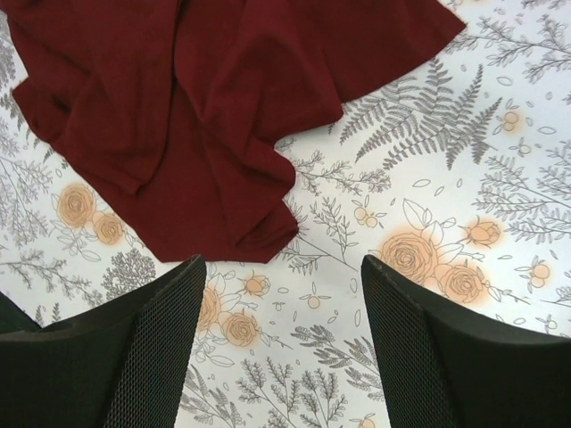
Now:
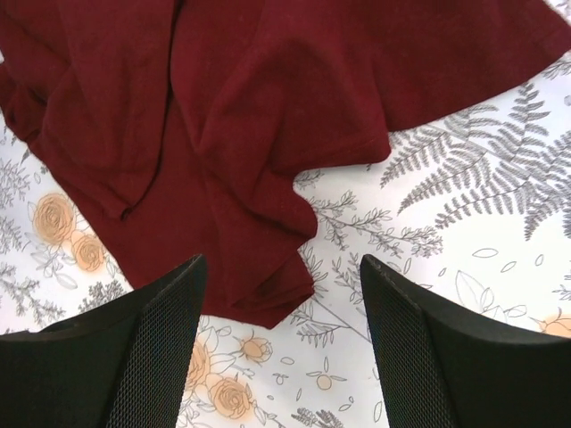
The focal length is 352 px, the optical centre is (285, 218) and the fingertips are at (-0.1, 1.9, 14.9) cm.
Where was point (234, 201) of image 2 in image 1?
[230, 163]
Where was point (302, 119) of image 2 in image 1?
[276, 95]
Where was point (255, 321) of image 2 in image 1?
[254, 259]
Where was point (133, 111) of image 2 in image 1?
[145, 102]
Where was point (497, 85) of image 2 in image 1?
[413, 61]
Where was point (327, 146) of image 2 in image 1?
[296, 114]
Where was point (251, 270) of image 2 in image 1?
[247, 215]
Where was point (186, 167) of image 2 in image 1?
[187, 145]
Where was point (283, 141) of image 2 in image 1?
[263, 113]
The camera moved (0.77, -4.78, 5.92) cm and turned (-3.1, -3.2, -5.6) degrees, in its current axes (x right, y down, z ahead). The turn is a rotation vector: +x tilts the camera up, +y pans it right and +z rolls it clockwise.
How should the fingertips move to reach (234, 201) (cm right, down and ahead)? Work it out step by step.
Same point in image 1: (230, 163)
Lens distortion: small
Without the rotation = (230, 163) rotated by (3.1, 3.2, 5.6) degrees = (256, 140)
Shift in y = 140 − 201 = -61 px
Pixels from centre = 140 − 218 = -78 px
Depth = (focal length × move down − pixels from centre × move ahead) ÷ shift = (352 × (-4.78) − (-78) × 5.92) ÷ (-61) = (-1682.56 − (-461.76)) ÷ (-61) = -1220.8 ÷ (-61) = 20.0 cm
Right of the camera = (x − centre x) × depth ÷ focal length = (234 − 285) × 20.0 ÷ 352 = -2.9 cm
Down from the camera = (y − centre y) × depth ÷ focal length = (201 − 218) × 20.0 ÷ 352 = -1.0 cm
From the fingertips = (right, down, depth) − fingertips = (-2.9, -1.0, 20.0) − (-0.1, 1.9, 14.9) = (-2.8, -2.9, 5.1) cm
Between the fingers? no
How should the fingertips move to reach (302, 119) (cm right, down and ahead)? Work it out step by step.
Same point in image 1: (276, 95)
Lens distortion: small
Without the rotation = (276, 95) rotated by (3.1, 3.2, 5.6) degrees = (309, 74)
Shift in y = 74 − 119 = -45 px
Pixels from centre = 74 − 218 = -144 px
Depth = (focal length × move down − pixels from centre × move ahead) ÷ shift = (352 × (-4.78) − (-144) × 5.92) ÷ (-45) = (-1682.56 − (-852.48)) ÷ (-45) = -830.08 ÷ (-45) = 18.4 cm
Right of the camera = (x − centre x) × depth ÷ focal length = (302 − 285) × 18.4 ÷ 352 = 0.9 cm
Down from the camera = (y − centre y) × depth ÷ focal length = (119 − 218) × 18.4 ÷ 352 = -5.2 cm
From the fingertips = (right, down, depth) − fingertips = (0.9, -5.2, 18.4) − (-0.1, 1.9, 14.9) = (1.0, -7.1, 3.5) cm
Between the fingers? no
